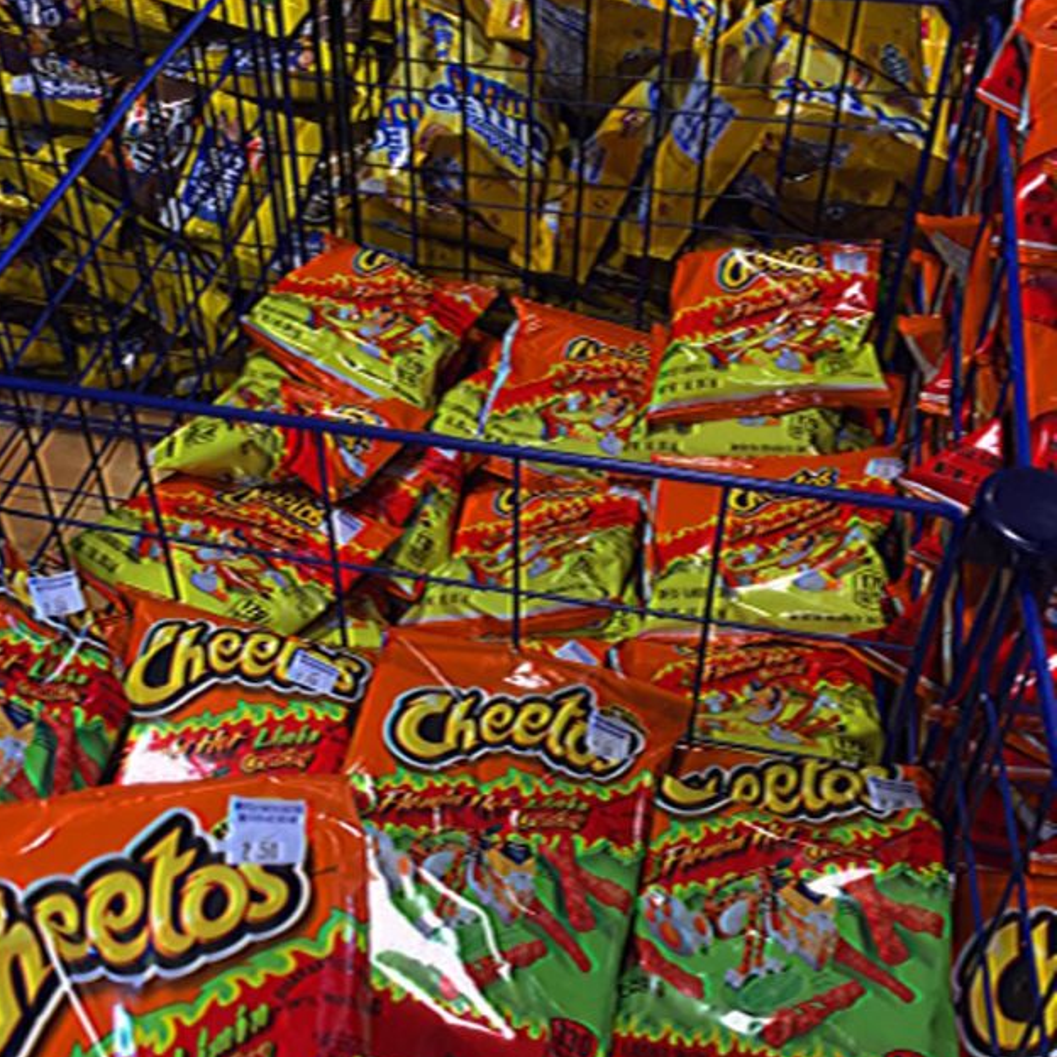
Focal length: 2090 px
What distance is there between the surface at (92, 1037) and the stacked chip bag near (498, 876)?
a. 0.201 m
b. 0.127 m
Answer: a. 0.201 m
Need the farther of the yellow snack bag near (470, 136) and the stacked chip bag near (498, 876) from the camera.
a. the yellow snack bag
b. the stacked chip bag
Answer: a. the yellow snack bag
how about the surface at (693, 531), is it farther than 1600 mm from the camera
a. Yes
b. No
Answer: b. No
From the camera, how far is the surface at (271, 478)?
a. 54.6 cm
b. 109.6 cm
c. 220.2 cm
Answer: b. 109.6 cm
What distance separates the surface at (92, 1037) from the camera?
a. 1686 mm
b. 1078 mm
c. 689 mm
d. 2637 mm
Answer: c. 689 mm
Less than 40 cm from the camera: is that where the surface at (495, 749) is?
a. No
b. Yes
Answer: a. No
